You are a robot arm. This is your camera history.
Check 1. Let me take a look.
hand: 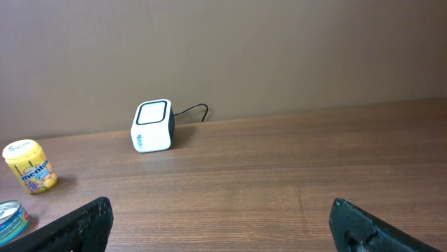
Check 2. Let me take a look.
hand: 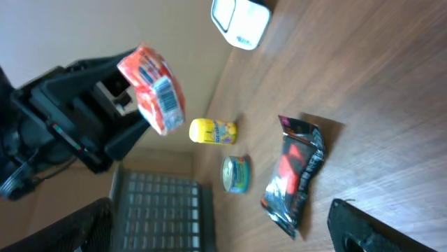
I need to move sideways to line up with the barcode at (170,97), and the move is 1.6in left.
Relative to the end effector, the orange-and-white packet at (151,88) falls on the left.
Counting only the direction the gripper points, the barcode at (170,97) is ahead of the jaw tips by 3.8in.
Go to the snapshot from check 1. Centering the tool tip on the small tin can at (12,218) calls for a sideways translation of 12.8in left.
